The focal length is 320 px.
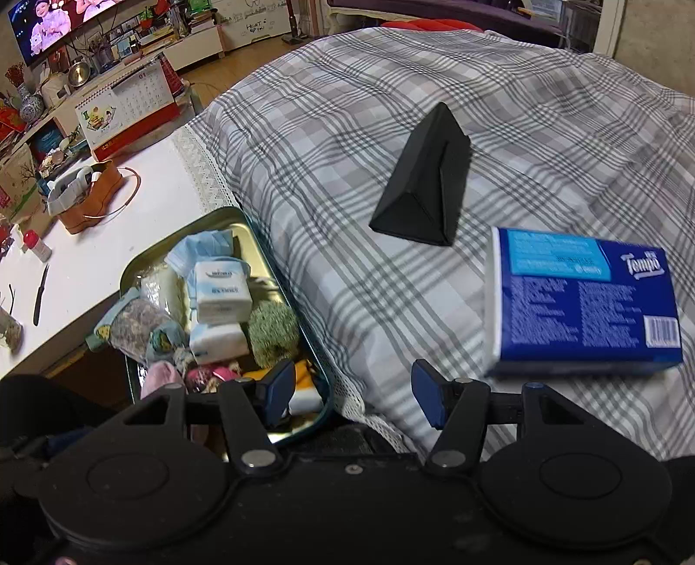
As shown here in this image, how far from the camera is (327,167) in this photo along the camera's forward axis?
348mm

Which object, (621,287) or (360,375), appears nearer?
(621,287)

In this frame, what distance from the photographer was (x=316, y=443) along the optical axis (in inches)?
10.09

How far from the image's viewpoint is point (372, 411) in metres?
0.259

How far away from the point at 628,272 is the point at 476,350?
0.131 meters

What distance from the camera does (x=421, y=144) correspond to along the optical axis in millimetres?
278

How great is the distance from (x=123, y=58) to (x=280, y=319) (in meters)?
2.767

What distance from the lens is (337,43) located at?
532 mm

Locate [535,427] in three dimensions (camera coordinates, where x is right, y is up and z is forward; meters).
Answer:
(0.043, -0.033, 0.063)

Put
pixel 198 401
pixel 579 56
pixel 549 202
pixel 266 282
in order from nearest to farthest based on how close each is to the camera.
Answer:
1. pixel 198 401
2. pixel 549 202
3. pixel 266 282
4. pixel 579 56

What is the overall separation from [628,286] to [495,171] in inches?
7.88

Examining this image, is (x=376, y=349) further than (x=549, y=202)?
No

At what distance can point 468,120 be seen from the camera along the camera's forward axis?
38.3 centimetres

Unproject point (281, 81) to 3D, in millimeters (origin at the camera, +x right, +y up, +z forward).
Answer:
(-138, 383, 509)

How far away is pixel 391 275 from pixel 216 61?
2.578m

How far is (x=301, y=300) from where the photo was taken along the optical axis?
1.092ft

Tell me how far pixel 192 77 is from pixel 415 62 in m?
2.129

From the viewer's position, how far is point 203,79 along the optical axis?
66.38 inches

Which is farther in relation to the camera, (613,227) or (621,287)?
(613,227)

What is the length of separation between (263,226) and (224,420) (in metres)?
0.344

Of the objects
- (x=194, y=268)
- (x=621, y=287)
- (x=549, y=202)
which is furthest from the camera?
(x=194, y=268)

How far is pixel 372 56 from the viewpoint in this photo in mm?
478

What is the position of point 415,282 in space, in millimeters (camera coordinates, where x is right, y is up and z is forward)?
(50, 3, 263)
